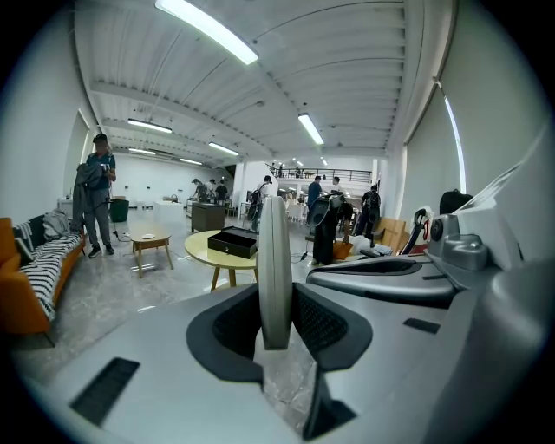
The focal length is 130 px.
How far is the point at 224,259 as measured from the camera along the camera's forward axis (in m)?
0.588

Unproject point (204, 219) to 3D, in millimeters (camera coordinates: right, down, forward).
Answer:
(-1593, -36, 2725)

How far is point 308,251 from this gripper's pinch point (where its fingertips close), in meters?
2.907

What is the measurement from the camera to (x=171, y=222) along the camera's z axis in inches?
142.09

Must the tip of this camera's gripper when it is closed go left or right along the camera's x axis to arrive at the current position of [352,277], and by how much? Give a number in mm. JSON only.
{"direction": "right", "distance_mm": 48}

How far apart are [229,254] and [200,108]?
3.464 metres

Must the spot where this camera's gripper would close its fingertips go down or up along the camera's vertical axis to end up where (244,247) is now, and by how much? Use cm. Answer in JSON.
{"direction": "down", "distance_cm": 7.7}

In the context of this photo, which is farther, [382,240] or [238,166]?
[238,166]

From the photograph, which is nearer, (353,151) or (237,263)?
(237,263)

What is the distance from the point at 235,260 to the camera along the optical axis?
1.968ft

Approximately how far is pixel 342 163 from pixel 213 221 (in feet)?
17.078

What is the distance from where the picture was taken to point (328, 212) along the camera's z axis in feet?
6.394

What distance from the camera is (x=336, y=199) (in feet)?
6.286

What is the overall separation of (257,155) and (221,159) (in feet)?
5.526

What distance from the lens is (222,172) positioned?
557.3 cm

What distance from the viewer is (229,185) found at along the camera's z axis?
5.738 metres

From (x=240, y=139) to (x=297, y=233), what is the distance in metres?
3.562

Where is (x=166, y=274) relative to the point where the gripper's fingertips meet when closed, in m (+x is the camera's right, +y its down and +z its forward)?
(-1.444, 0.649, 1.267)

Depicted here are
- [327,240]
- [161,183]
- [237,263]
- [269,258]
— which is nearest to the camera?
[269,258]

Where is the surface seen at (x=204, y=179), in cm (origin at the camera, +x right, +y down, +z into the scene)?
(-321.5, -187.1, 535.7)

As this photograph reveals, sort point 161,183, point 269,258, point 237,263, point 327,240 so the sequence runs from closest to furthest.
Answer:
point 269,258 → point 237,263 → point 327,240 → point 161,183

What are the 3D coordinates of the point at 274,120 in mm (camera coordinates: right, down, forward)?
(-30, -2473, 2741)

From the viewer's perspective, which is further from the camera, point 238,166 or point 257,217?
point 238,166

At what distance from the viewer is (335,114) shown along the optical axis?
2.174 metres

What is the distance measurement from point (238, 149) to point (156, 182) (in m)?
3.892

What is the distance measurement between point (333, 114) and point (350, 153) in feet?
5.903

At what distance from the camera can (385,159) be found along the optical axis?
308.0cm
